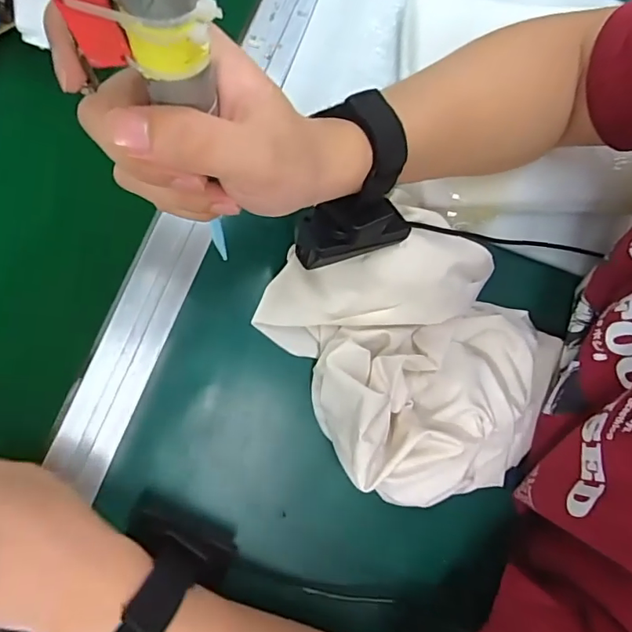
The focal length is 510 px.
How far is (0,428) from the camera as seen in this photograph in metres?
0.343

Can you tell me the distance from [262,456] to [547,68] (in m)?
0.326

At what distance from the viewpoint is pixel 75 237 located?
39.1 centimetres

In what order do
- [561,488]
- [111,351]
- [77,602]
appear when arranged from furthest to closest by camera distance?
[111,351] → [561,488] → [77,602]

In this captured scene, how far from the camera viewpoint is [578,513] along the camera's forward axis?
28.9cm

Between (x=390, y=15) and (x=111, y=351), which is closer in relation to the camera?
(x=111, y=351)

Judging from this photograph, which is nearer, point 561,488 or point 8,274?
point 561,488

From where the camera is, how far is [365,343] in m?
0.360

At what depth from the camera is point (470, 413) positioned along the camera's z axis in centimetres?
33.9

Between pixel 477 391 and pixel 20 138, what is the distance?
36.5 cm

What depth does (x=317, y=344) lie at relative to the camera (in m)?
0.375

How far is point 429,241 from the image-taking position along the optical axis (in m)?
0.351

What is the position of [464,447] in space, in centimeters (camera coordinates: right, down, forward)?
(9.5, 8.4, 32.8)

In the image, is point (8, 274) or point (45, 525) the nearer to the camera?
point (45, 525)

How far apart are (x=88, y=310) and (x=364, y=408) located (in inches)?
8.86

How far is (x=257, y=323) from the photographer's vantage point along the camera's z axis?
0.370 meters

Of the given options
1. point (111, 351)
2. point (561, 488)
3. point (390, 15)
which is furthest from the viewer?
point (390, 15)

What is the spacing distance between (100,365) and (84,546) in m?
0.126

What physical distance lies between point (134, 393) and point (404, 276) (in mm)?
202

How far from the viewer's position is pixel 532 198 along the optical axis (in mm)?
397

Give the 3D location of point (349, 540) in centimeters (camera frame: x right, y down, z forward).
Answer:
(2.4, 16.3, 37.3)

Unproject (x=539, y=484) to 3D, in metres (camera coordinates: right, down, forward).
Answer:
(0.147, 0.111, 0.337)

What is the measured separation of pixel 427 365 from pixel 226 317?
5.78 inches
